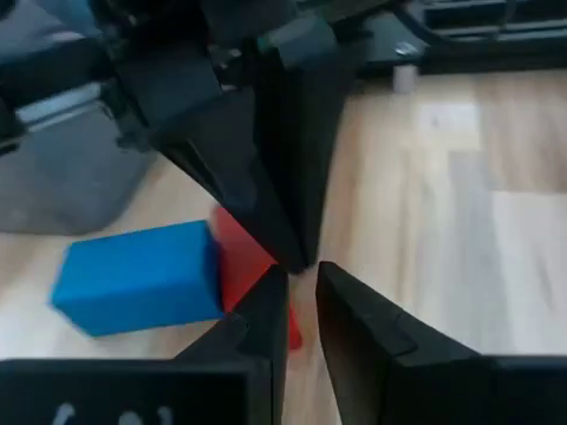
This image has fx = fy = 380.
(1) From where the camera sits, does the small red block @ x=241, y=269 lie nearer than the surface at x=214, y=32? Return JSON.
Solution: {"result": false}
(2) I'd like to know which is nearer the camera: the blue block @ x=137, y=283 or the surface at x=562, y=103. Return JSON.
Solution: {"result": "blue block @ x=137, y=283"}
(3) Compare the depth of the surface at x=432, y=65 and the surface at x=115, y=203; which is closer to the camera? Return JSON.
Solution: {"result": "surface at x=115, y=203"}
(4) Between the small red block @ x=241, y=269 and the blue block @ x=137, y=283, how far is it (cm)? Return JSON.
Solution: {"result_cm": 4.5}
